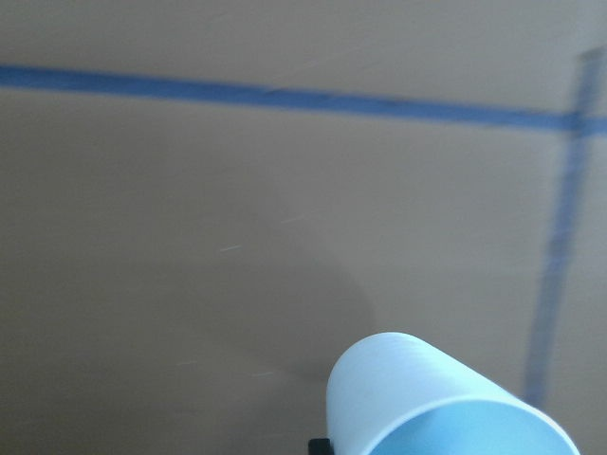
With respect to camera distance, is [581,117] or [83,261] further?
[581,117]

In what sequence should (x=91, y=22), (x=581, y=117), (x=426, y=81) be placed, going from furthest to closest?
(x=581, y=117) → (x=426, y=81) → (x=91, y=22)

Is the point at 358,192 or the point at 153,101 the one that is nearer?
the point at 153,101

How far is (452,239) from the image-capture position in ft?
0.878

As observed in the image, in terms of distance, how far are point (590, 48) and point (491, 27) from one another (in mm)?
69

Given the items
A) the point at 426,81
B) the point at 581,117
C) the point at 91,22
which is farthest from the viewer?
the point at 581,117

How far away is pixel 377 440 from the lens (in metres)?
0.141

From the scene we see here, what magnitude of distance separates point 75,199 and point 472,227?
22.5 cm

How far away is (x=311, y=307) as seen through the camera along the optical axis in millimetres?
256

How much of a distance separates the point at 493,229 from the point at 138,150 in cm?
21.1

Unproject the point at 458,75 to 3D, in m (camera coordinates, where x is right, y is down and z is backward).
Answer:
(0.090, -0.090, -0.256)

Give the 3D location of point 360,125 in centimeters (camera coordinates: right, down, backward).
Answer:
(3.2, -5.9, -24.9)

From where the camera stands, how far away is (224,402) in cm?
25.3

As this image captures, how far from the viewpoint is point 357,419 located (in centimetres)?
15.6

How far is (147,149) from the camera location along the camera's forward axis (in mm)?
231

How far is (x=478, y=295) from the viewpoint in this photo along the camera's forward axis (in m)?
0.276

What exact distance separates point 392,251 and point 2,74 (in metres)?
0.223

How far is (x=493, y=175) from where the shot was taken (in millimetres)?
268

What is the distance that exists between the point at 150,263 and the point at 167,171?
50 millimetres

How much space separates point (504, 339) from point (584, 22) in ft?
0.665

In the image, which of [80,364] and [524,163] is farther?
[524,163]

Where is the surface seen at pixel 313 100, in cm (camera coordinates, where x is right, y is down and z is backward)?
(0.5, -7.2, -24.3)

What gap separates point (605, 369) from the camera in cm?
30.3
